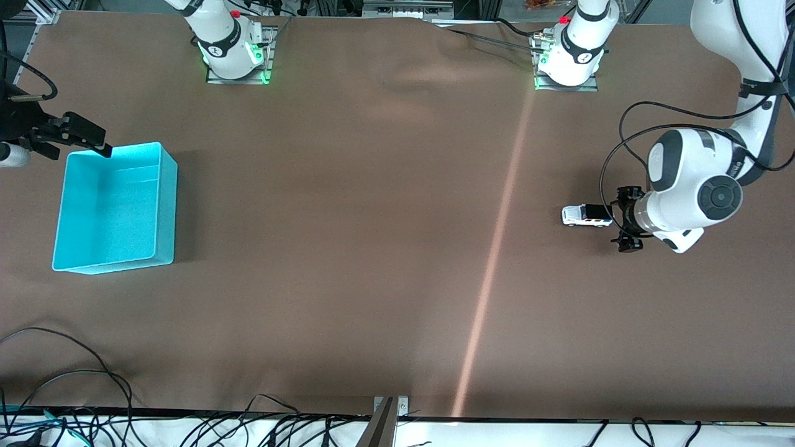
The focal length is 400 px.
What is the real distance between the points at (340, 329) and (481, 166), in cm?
59.4
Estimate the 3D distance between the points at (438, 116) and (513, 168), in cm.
26.9
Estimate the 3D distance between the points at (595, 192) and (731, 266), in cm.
38.8
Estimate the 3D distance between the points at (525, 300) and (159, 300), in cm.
93.7
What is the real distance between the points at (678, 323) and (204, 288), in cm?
121.3
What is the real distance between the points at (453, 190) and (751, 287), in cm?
81.3
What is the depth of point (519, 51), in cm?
128.4
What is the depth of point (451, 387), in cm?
97.3
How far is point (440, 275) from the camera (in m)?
1.061
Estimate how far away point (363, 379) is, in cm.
97.8
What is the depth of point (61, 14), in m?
1.342
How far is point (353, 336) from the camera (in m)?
1.011
